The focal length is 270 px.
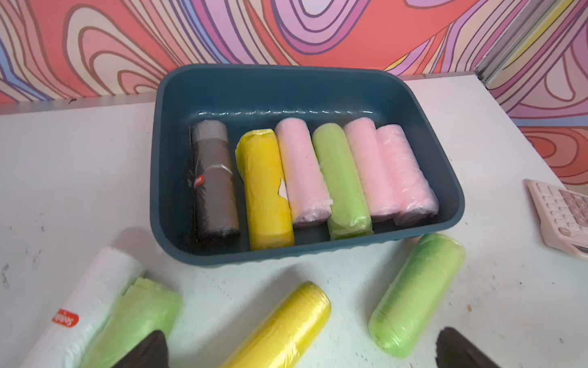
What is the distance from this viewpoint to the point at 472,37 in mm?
550

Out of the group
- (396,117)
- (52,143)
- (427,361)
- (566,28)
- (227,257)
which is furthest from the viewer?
(566,28)

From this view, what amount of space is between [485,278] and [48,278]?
1.677 feet

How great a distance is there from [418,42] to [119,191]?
0.553 metres

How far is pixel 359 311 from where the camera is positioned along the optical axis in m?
0.310

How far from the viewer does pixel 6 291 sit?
264 millimetres

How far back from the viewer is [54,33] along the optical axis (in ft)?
1.127

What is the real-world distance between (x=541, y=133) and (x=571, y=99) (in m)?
0.073

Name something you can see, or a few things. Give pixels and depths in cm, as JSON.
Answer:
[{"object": "yellow roll", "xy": [258, 357], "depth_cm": 23.1}]

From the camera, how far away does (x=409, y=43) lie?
1.710 ft

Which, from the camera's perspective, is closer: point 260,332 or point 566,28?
point 260,332

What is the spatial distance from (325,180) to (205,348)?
8.52 inches

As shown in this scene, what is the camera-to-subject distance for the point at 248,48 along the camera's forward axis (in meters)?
0.441

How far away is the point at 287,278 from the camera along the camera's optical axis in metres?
0.315

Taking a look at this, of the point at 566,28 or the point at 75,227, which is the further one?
the point at 566,28

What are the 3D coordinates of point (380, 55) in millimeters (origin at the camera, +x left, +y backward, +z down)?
(-165, -522, -228)

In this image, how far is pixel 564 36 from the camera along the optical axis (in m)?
0.500

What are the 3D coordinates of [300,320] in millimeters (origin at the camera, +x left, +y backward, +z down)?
(-6, -252, 120)
